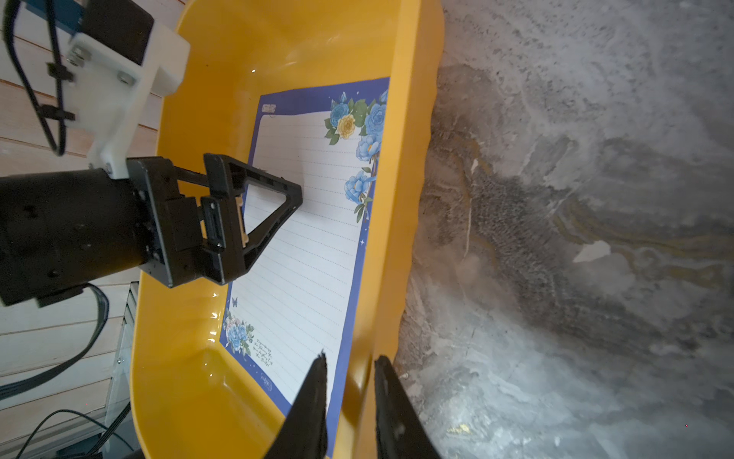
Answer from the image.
Tell me the distance between the camera and point (311,275). A rough figure will do.
0.20 m
Is the distance from the camera to point (334,290) smaller than the distance from the camera to point (78,243)?
No
Is the gap between the camera and point (618,101) smaller than 0.2 m?
Yes
how far point (618,101) from point (115,171)
A rough figure will do.
0.23 m
So is point (538,39) further from the camera than 0.2 m, would you say?
No
